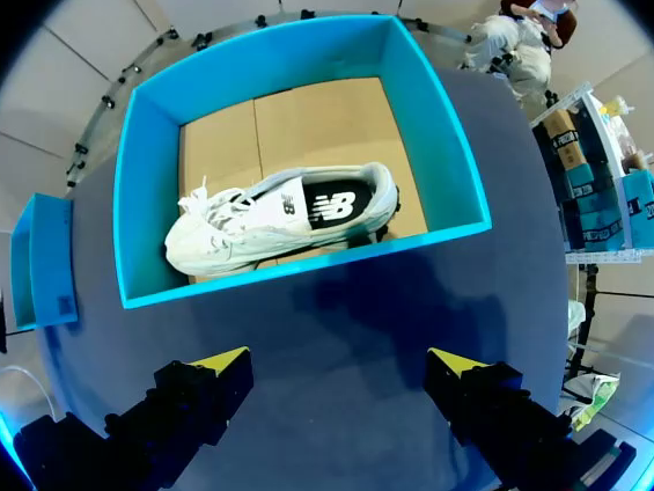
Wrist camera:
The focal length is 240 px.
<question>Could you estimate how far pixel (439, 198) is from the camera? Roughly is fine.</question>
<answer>26 centimetres</answer>
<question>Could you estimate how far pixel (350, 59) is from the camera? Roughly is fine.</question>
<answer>29 centimetres</answer>
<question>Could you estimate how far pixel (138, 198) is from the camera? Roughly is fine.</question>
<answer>24 centimetres</answer>
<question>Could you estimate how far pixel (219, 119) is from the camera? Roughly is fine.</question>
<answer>34 centimetres</answer>
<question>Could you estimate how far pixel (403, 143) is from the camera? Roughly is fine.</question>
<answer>33 centimetres</answer>
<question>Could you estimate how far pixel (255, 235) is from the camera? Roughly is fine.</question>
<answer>22 centimetres</answer>
